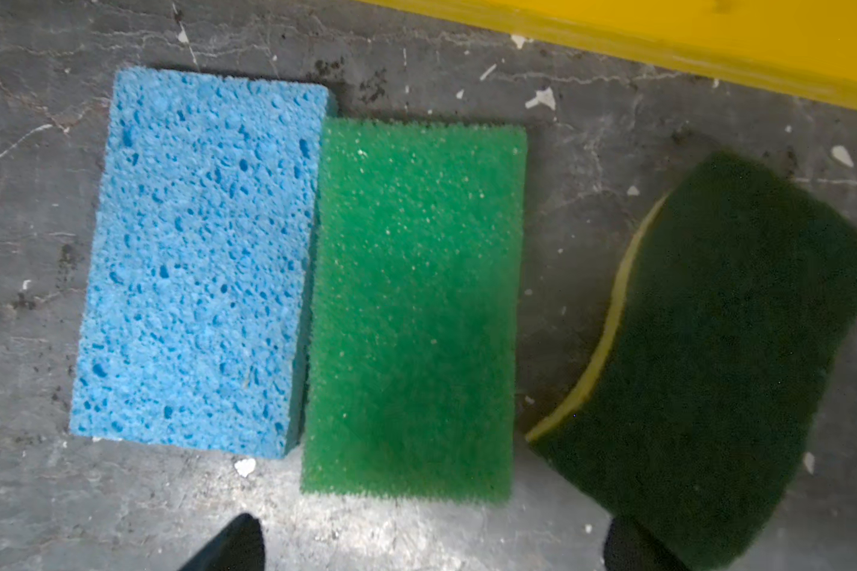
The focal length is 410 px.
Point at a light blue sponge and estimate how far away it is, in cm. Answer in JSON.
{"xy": [190, 372], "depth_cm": 13.7}
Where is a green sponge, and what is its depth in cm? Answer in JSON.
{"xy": [419, 204], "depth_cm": 13.1}
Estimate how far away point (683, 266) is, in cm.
12.6
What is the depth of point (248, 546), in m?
0.087
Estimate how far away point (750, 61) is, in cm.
14.1
